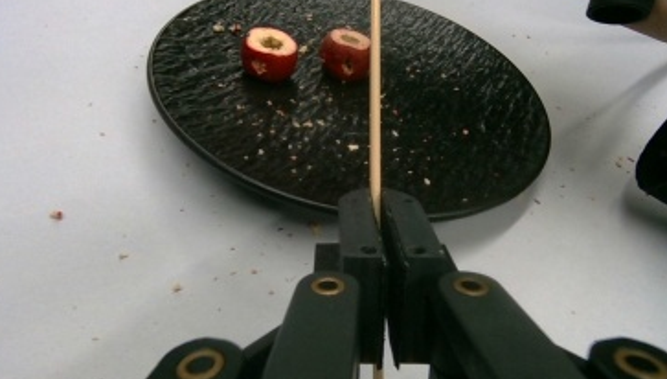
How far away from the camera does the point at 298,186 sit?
15.2cm

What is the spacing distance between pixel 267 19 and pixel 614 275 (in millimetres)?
233

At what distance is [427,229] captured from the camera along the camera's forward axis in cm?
8.4

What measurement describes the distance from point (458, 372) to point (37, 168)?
17.7 centimetres

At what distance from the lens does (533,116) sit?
215 millimetres

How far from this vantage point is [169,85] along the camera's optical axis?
0.180m

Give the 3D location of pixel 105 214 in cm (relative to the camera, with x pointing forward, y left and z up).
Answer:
(15.4, 8.8, -1.0)

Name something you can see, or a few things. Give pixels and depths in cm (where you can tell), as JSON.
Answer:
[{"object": "thin wooden skewer", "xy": [373, 91]}, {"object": "round black plate", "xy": [458, 137], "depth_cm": 20.7}]

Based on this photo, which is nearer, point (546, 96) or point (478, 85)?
point (478, 85)

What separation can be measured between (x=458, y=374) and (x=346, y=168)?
118 millimetres

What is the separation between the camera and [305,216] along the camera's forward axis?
0.169m

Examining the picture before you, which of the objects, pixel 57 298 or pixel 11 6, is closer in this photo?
pixel 57 298

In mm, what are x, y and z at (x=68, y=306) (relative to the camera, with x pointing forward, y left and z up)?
(128, 86, -38)

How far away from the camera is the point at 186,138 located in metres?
0.155

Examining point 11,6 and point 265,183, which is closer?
point 265,183

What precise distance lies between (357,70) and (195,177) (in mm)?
107

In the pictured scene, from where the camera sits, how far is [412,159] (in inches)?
7.43

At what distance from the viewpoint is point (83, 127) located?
183mm
